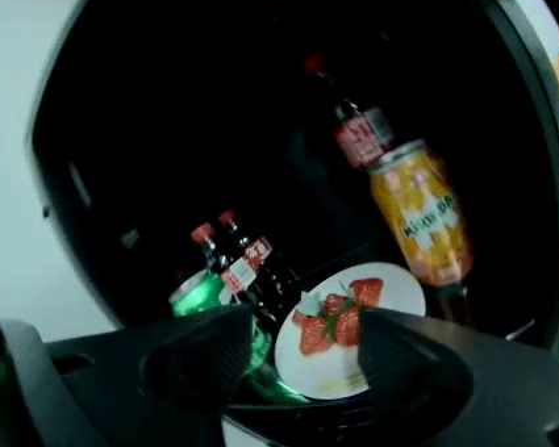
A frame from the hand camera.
From this vantage point, how far off is the orange can? If it isn't there, say None. 11.5 centimeters
Tell me the distance between the camera and pixel (425, 197). 11.1 centimeters
Say which is nearer to the lens: pixel (178, 293) or pixel (458, 259). Pixel (458, 259)
